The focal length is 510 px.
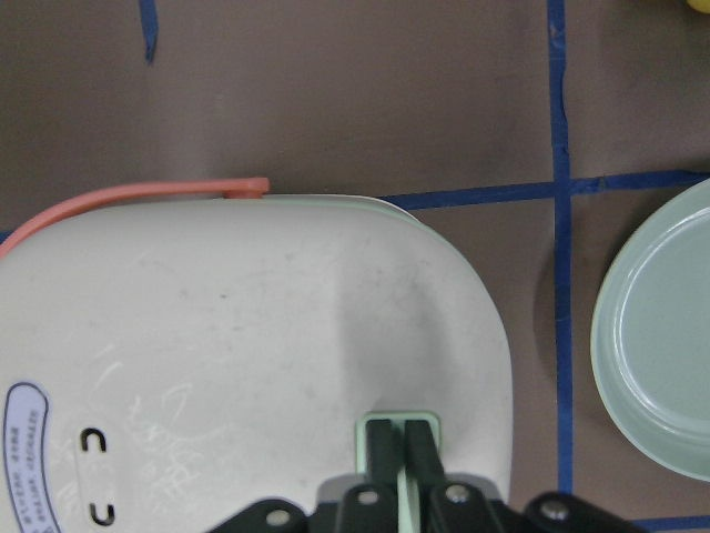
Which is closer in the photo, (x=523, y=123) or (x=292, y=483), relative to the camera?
(x=292, y=483)

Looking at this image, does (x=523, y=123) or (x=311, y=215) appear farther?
(x=523, y=123)

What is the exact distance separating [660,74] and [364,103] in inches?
7.02

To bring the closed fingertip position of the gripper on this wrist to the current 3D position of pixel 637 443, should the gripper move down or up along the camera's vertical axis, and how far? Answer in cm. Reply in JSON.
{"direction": "down", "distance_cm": 5.4}

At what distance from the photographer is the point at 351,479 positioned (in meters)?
0.154

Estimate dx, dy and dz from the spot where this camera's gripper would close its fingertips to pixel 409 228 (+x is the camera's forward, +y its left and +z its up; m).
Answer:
(0.004, -0.005, 0.071)

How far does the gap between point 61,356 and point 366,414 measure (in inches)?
3.73

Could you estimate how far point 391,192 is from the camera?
12.80 inches

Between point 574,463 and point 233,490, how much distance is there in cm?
27.5

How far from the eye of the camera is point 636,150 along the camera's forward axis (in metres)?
0.314

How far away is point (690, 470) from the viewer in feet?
1.079

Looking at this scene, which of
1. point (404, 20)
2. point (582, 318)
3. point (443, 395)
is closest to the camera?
point (443, 395)

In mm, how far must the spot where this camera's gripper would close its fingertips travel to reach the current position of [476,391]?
32

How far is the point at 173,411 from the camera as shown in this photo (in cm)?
15.7

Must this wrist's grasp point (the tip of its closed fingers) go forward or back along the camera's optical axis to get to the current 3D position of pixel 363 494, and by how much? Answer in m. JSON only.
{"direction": "back", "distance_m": 0.046}

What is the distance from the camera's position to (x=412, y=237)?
16.1 cm

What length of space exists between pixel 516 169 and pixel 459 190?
1.45 inches

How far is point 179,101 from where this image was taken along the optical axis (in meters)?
0.321

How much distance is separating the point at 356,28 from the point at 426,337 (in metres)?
0.225

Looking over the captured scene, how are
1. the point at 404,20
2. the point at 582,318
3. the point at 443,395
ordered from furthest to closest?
the point at 582,318, the point at 404,20, the point at 443,395

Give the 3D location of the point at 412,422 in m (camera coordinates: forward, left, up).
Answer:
(0.155, -0.015, -0.048)

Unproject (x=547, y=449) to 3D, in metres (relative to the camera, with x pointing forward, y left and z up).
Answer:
(0.351, -0.127, -0.128)

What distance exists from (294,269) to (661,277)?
0.264m

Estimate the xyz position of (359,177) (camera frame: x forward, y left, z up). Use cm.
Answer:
(32.4, 0.1, 5.4)

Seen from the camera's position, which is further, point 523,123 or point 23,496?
point 523,123

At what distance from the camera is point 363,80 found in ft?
1.030

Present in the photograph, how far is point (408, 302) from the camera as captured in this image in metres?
0.154
